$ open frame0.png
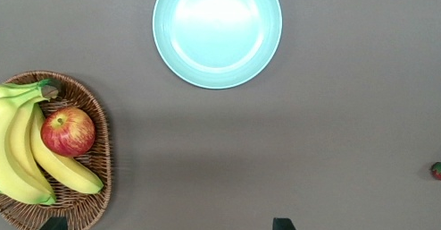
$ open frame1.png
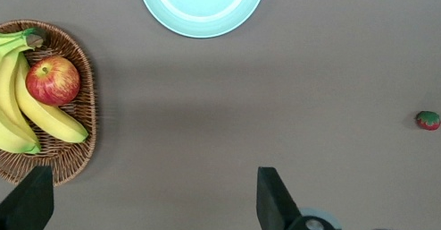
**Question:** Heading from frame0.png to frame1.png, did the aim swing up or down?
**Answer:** down

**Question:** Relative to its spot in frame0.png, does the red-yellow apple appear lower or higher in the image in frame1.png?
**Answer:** higher

